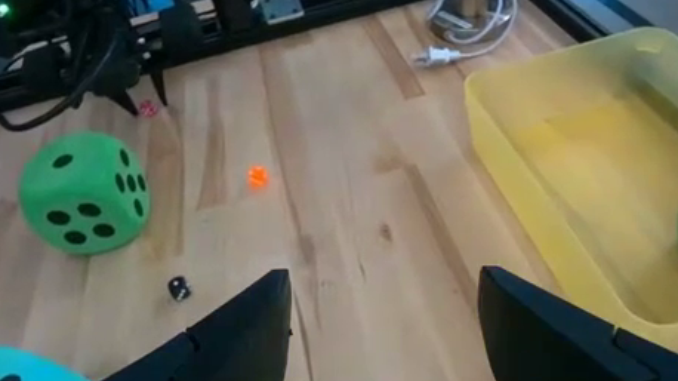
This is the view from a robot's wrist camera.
Tell me: does a rightward step of the gripper take it toward the tiny black cube seen at (179, 289)? Write 1 for yes and 0 for no. 0
Along the horizontal axis, is the end effector left of the bright green die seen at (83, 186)? Write 1 for yes and 0 for no. 0
The tiny black cube seen at (179, 289) stays where it is. Does the bright green die need to move up or down in the image to get there? Down
Is the gripper's fingertip position short of the bright green die after moving 40 centimeters forward? Write 1 for yes and 0 for no. 0
